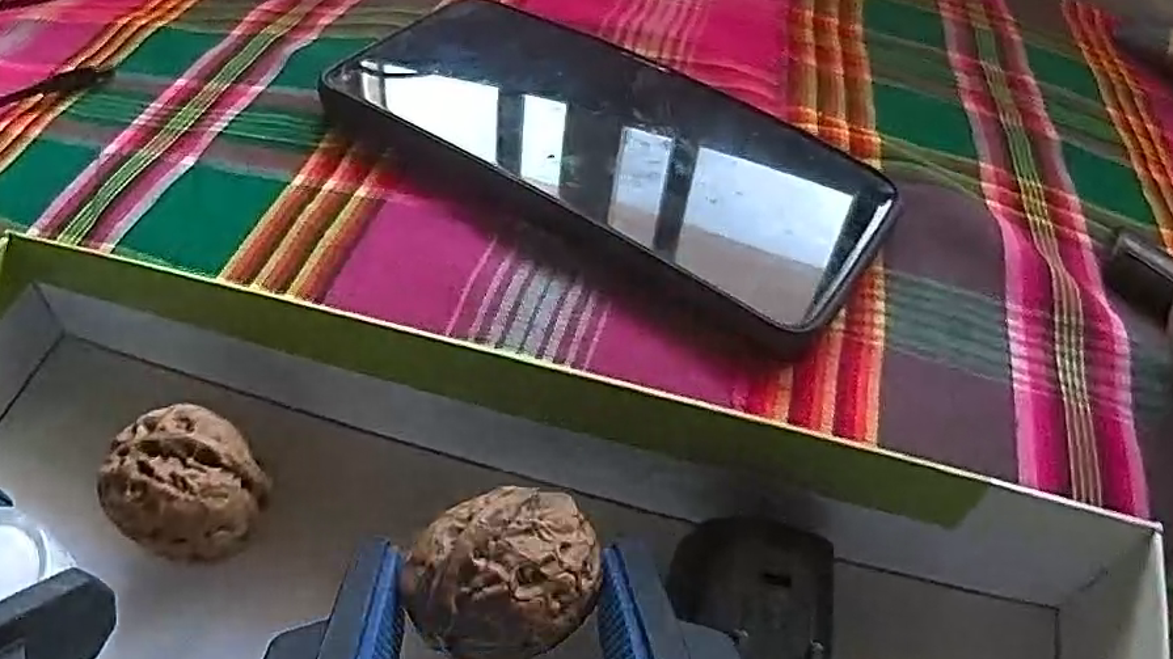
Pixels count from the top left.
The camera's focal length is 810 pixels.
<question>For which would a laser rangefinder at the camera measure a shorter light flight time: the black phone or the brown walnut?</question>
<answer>the brown walnut</answer>
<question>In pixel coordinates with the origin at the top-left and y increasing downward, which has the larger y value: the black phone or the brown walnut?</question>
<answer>the brown walnut</answer>
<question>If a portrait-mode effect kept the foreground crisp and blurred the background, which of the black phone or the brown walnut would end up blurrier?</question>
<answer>the black phone</answer>
